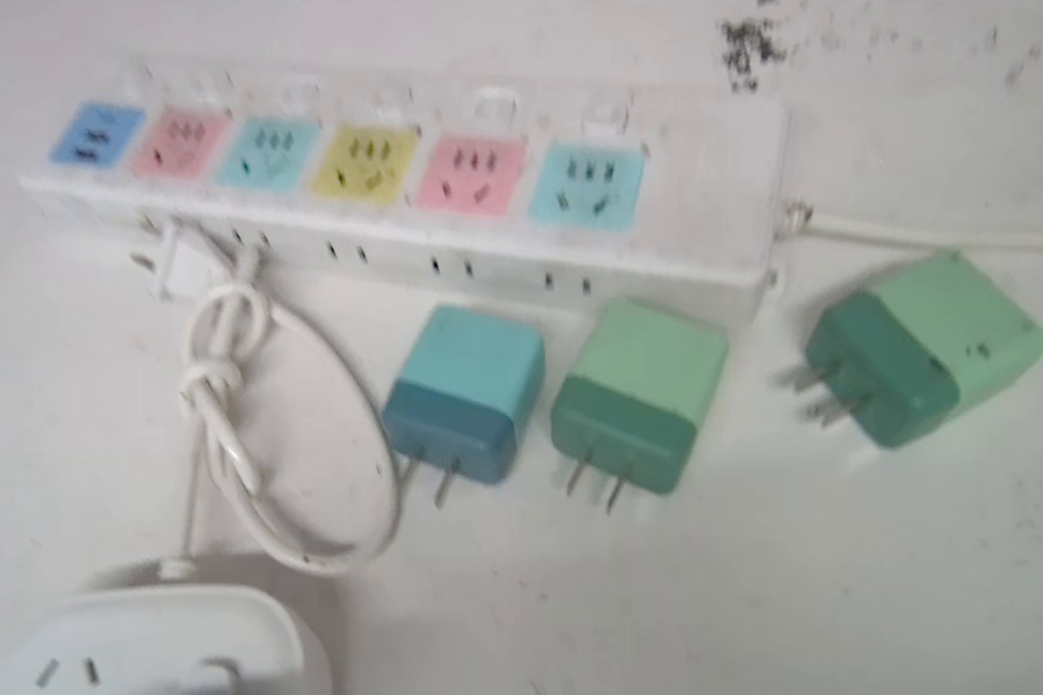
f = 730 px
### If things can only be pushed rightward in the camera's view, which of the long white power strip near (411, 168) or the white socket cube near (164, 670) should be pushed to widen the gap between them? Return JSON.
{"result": "the long white power strip"}

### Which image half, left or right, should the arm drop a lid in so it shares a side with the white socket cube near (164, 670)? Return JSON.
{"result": "left"}

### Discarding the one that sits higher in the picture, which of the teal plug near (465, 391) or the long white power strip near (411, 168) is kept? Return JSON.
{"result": "the teal plug"}

